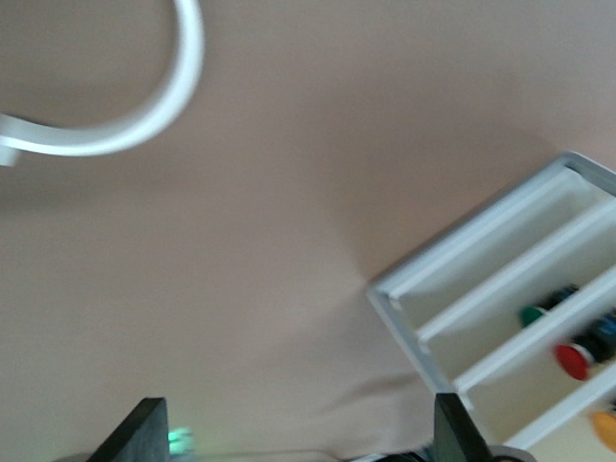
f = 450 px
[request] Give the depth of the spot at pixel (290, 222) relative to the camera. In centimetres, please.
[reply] 43.1
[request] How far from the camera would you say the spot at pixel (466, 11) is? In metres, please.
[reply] 0.364
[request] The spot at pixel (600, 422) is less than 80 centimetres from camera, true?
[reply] Yes.
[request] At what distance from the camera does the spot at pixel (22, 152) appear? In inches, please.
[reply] 12.5
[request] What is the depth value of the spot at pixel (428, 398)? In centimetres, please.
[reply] 74.5
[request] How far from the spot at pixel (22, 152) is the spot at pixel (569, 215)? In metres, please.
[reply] 0.497
